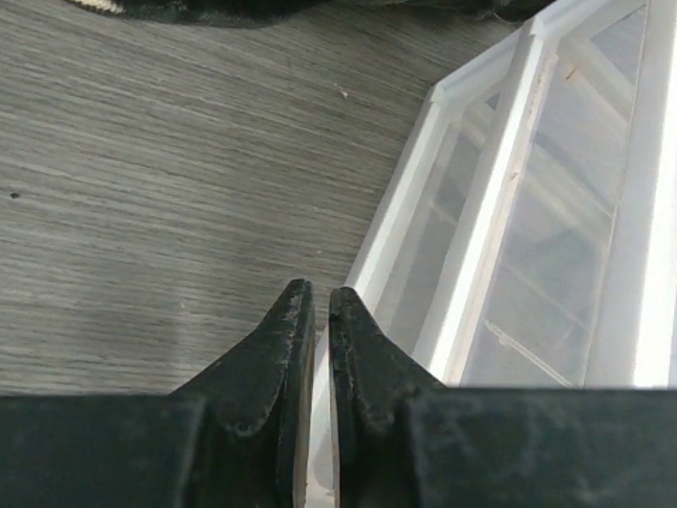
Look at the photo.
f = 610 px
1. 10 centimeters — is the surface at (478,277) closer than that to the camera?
No
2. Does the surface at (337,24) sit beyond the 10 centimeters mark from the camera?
Yes
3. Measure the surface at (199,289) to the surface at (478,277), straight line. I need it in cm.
Around 10.4 centimeters.
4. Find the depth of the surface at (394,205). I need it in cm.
26.3 centimeters, roughly.
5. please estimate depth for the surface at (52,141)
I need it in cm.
Maybe 20.8 centimeters.
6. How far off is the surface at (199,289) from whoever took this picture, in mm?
Roughly 225 millimeters.
